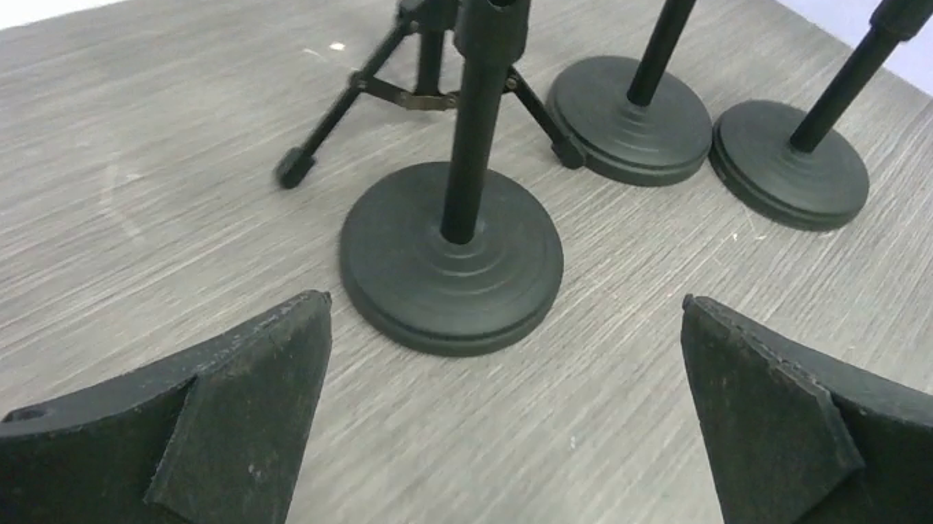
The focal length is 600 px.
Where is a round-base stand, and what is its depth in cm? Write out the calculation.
Location: (457, 299)
Endpoints: (341, 239), (561, 282)
Size in the image = sqrt((561 - 341)**2 + (282 - 239)**2) = 224 px
Actual size ~ 10.8 cm
Distance = focal length * actual size / size in the image = 600 * 10.8 / 224 = 28.9 cm
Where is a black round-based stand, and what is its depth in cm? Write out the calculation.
Location: (642, 141)
Endpoints: (551, 90), (705, 153)
Size in the image = sqrt((705 - 551)**2 + (153 - 90)**2) = 166 px
Actual size ~ 10.5 cm
Distance = focal length * actual size / size in the image = 600 * 10.5 / 166 = 38.0 cm
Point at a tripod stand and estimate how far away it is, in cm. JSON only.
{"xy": [428, 4], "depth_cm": 29.0}
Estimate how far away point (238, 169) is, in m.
0.312
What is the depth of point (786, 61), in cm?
48.9
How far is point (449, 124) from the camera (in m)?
0.365
